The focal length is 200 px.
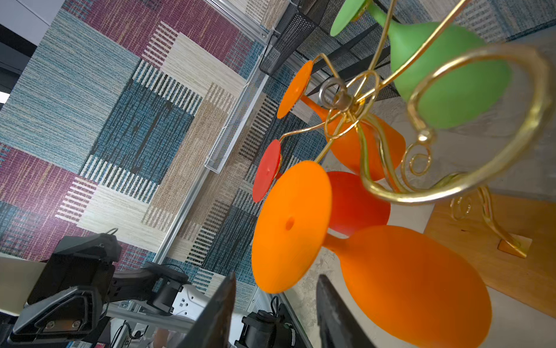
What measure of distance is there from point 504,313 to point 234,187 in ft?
2.310

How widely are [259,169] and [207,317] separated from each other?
215 millimetres

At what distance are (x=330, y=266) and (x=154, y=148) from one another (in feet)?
2.154

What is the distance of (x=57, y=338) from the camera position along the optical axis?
0.211m

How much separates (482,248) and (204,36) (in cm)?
87.7

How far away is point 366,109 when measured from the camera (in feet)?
0.454

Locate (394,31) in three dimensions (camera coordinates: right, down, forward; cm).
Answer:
(12.0, -13.8, 20.6)

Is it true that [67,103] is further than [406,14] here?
Yes

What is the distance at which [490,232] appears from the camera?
285 mm

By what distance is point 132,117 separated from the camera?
2.110ft

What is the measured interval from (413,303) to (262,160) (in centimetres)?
20.0

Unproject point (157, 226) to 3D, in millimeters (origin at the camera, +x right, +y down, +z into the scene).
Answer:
(-424, 174, 699)

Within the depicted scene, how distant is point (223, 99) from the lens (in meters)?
0.734

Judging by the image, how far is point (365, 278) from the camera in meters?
0.138

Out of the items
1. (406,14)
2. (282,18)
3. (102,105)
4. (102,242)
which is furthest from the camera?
(102,105)

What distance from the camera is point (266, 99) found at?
0.787m

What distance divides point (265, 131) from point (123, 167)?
0.501 m

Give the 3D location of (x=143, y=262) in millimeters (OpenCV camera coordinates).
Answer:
(-473, 291, 695)

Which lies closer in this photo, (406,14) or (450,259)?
(450,259)

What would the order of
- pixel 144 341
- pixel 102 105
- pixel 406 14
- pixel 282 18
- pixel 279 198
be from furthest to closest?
pixel 144 341 > pixel 102 105 > pixel 282 18 > pixel 406 14 > pixel 279 198

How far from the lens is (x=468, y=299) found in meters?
0.138

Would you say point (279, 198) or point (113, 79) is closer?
point (279, 198)

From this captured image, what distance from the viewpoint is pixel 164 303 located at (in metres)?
0.509
